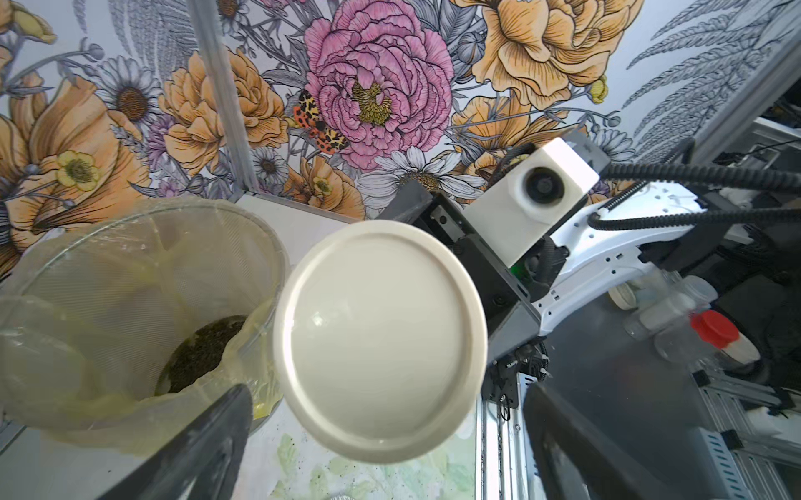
**need width of the lid at (379, 328)
I need it in meters. Digits only.**
0.072

**Could you estimate how far the lid at (379, 328) is from the camera in meters? Digits only.**
0.101

